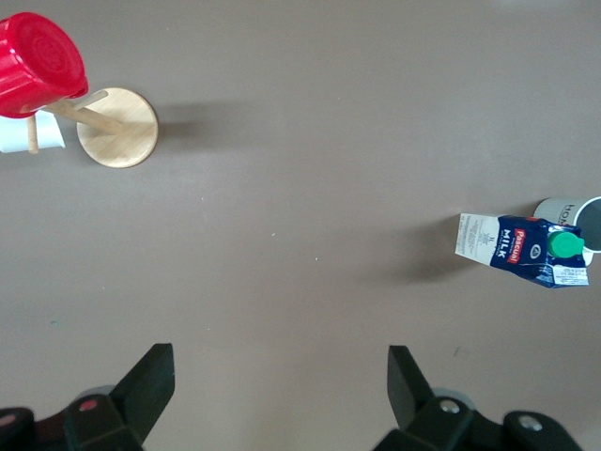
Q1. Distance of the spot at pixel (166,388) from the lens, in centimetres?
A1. 14.4 centimetres

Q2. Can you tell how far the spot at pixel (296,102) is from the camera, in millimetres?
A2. 592 millimetres

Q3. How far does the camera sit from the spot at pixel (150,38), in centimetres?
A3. 57.5 centimetres

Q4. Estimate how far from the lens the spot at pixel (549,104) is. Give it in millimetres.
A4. 604 millimetres

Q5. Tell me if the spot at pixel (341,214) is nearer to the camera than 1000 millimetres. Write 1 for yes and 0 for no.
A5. 1

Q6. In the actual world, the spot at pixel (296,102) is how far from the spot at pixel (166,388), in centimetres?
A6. 52.5 centimetres

